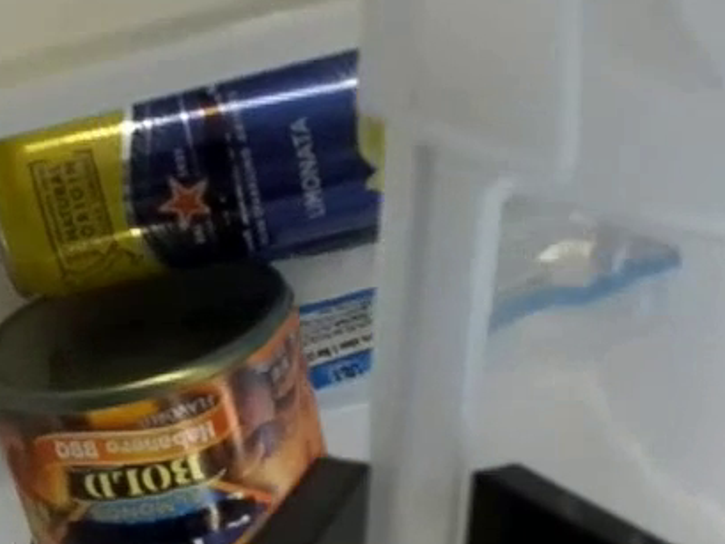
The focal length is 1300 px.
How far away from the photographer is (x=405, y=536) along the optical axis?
159 millimetres

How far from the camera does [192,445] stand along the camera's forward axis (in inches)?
11.91

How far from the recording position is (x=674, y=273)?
0.41m

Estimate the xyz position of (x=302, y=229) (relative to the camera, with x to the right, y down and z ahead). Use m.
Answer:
(-0.015, -0.010, 0.317)

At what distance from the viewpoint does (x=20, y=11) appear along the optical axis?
13.72 inches

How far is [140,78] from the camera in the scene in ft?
0.83

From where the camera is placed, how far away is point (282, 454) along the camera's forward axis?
32.1 centimetres

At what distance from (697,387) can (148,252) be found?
196mm

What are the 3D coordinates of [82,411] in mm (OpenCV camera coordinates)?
(-65, 33, 297)

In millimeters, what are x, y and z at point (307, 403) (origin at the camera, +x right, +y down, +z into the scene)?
(-15, 34, 338)

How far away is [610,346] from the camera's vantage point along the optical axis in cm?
40.9

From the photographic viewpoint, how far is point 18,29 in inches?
13.77

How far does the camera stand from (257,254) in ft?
1.05
